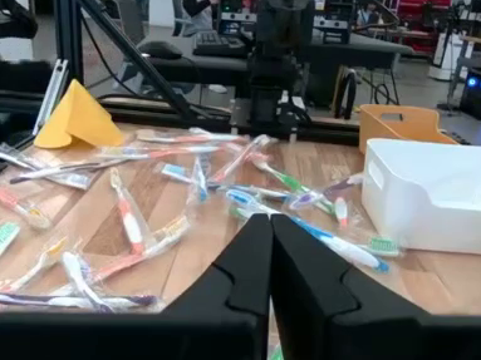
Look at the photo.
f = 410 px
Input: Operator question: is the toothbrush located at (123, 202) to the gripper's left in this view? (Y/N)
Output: Y
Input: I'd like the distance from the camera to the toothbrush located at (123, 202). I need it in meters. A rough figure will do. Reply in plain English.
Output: Looks like 0.47 m.
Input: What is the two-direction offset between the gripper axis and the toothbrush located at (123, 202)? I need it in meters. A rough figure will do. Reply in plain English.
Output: Shift 0.13 m to the left and 0.15 m down.
